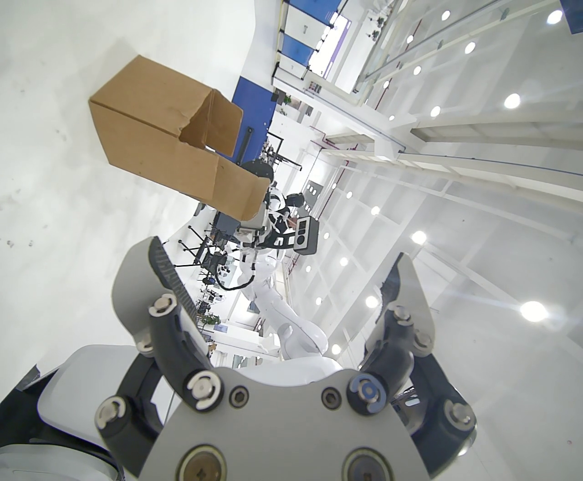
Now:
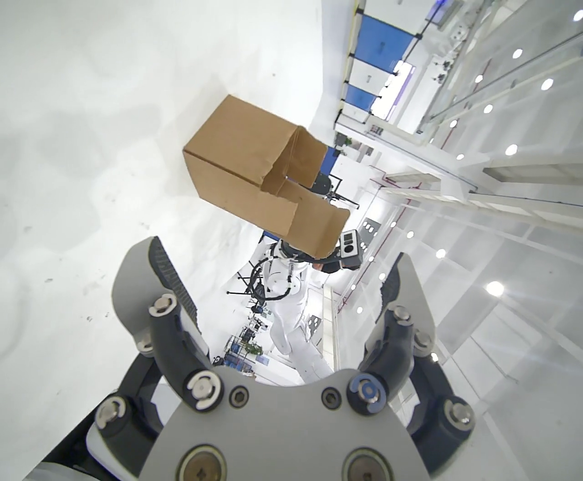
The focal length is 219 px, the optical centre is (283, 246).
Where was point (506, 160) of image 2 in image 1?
[430, 120]
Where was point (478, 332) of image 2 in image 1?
hidden
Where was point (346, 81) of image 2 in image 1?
[281, 30]
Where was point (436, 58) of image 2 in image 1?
[371, 13]
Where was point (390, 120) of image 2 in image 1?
[327, 77]
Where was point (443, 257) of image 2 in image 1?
[377, 213]
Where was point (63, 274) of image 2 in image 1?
out of view
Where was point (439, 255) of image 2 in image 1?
[373, 212]
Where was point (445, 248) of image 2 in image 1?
[379, 205]
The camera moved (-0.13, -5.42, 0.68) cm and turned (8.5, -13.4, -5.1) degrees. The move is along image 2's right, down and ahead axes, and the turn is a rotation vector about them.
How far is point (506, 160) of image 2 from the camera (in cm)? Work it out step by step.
In image 1: (430, 120)
Lens distortion: too large to triangulate
Depth ≈ 439.5 cm
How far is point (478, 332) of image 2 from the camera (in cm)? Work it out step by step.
In image 1: hidden, so can't triangulate
Depth ≈ 470.8 cm
